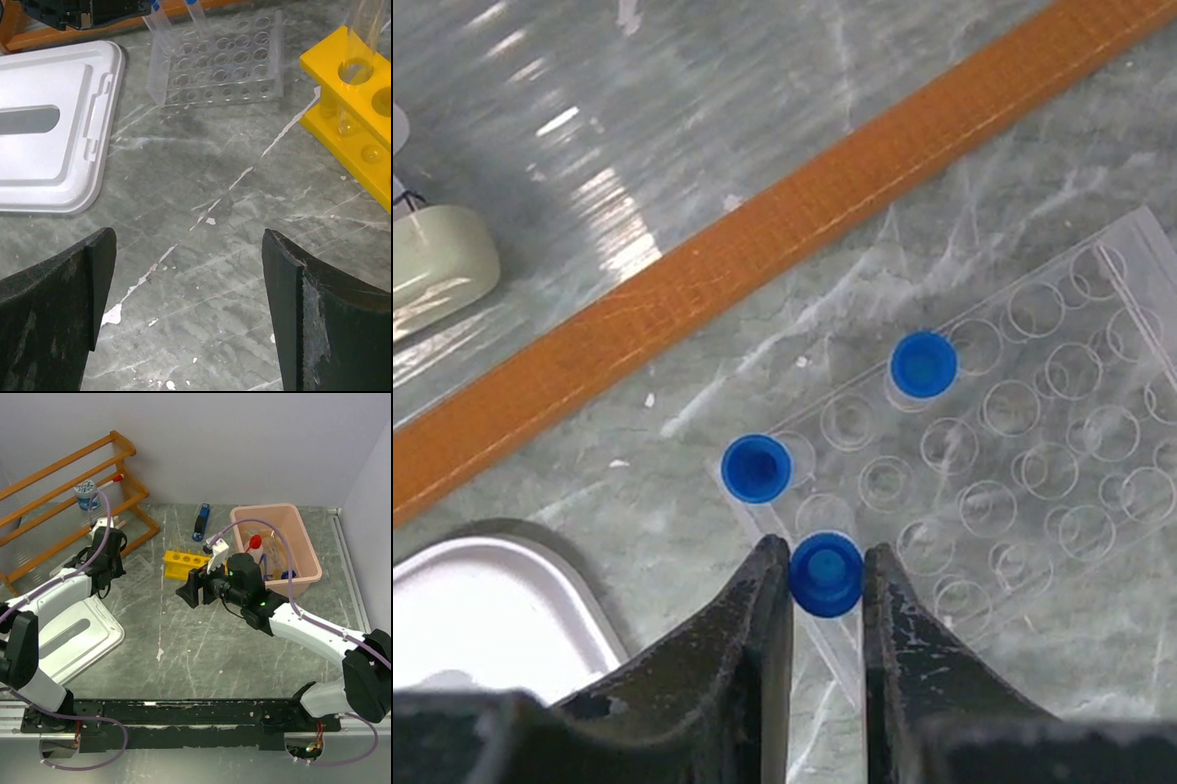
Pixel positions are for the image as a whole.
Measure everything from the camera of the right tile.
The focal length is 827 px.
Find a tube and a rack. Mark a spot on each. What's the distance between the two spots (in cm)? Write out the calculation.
Tube: at (828, 579), depth ≈ 13.9 cm
Rack: at (1055, 409), depth ≈ 24.6 cm
Offset across the image ≈ 7.2 cm
Depth offset = 24.6 - 13.9 = 10.7 cm
Distance = √(offset across the image² + depth offset²) = √(7.2² + 10.7²) = 12.9 cm
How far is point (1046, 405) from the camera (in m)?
0.246
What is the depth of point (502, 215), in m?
0.241
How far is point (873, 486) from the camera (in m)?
0.244
